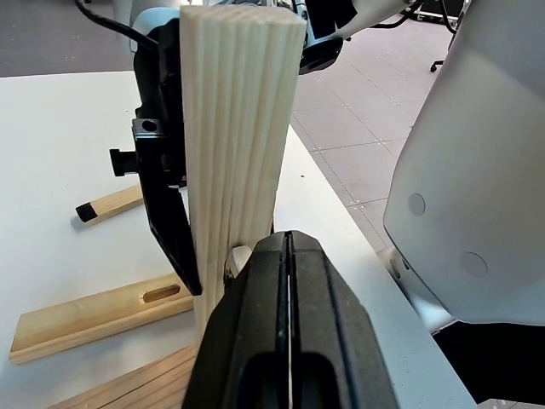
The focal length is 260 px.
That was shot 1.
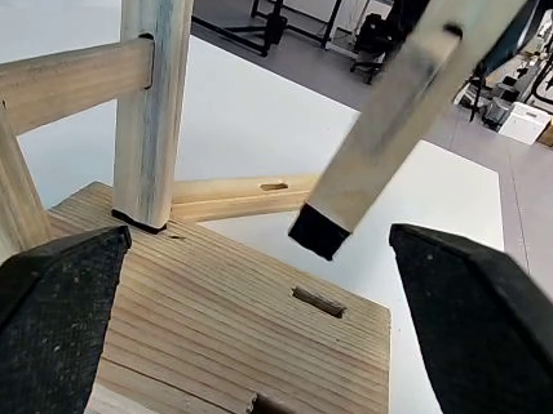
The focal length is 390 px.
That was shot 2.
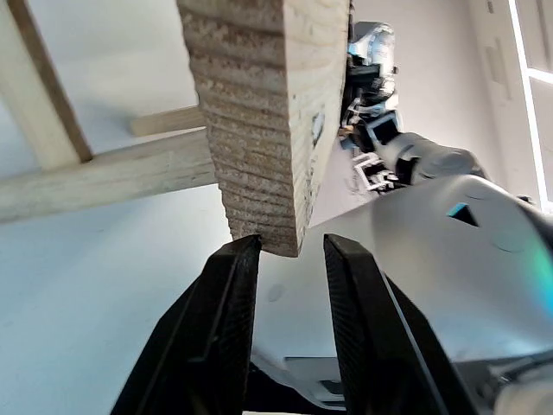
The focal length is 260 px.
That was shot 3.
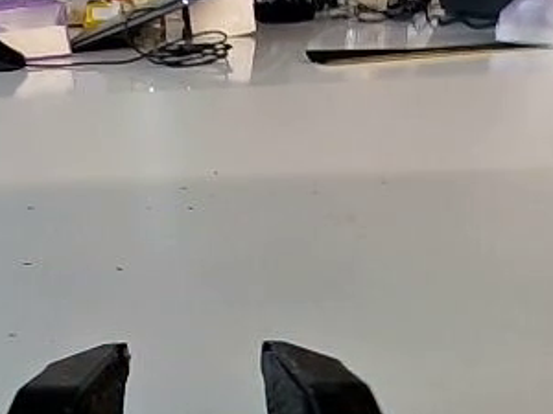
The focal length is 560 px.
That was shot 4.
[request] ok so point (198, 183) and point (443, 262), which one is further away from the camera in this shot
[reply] point (198, 183)
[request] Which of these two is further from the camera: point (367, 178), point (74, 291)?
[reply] point (367, 178)
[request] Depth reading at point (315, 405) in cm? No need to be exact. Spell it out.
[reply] seven centimetres
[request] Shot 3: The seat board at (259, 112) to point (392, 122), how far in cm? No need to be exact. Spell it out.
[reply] thirty-six centimetres
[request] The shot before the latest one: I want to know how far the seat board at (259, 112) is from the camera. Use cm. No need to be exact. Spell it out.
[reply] seven centimetres
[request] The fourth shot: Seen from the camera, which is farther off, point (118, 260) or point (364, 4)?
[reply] point (364, 4)
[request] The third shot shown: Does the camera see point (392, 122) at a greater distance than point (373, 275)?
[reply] yes
